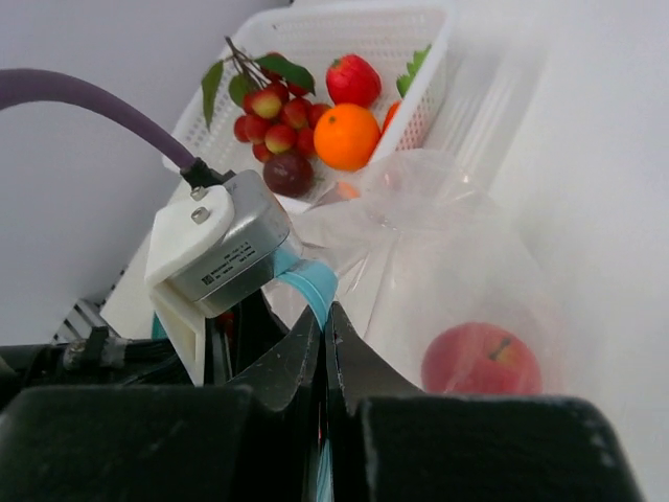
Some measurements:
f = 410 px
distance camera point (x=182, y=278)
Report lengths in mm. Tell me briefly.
Its depth is about 127 millimeters.

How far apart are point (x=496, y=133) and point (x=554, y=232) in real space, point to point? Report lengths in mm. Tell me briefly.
Around 133 millimeters, point to point.

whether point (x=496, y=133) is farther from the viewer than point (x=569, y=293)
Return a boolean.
true

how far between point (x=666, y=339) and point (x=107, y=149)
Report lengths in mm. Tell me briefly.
Just about 764 millimeters.

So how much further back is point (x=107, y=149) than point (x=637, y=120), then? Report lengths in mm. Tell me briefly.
Approximately 304 millimeters.

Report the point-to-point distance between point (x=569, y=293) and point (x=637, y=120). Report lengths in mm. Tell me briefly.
I get 176 millimeters.

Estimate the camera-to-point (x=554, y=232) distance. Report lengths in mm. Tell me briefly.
366 millimeters, roughly.

